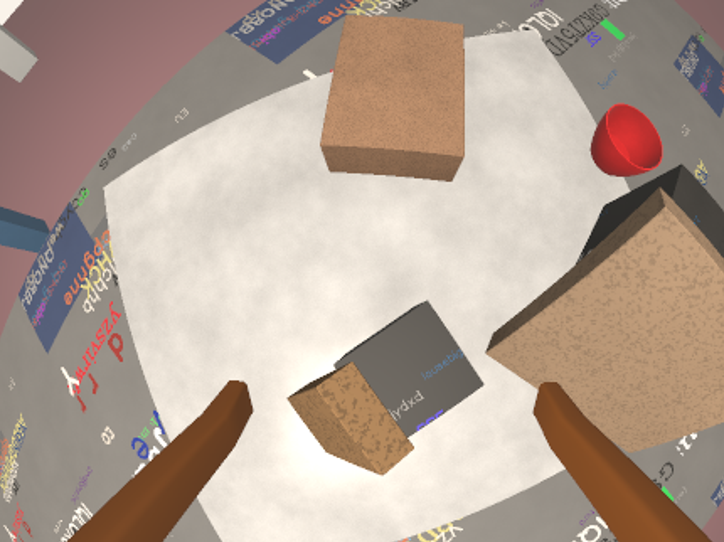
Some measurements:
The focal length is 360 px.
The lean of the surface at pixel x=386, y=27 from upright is 90°.
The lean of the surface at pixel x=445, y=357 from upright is 90°.
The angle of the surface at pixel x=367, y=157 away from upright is 0°.
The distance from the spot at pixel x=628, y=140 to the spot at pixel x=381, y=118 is 215 millimetres.
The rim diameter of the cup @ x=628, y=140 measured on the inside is 55 millimetres.
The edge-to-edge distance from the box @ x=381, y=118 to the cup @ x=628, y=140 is 109 millimetres.
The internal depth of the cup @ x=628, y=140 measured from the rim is 36 millimetres.
